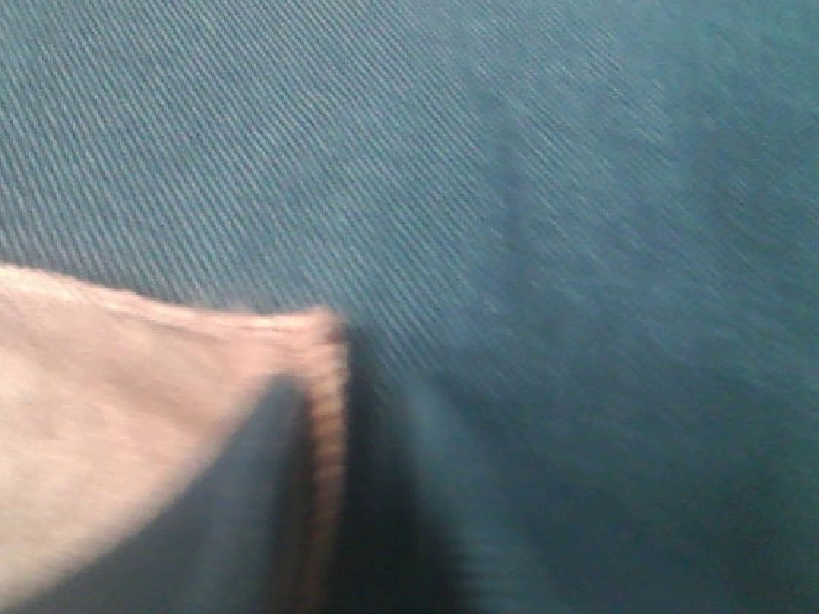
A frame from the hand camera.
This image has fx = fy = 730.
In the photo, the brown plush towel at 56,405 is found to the left of the gripper.
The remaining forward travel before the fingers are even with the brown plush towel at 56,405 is 0.022m.
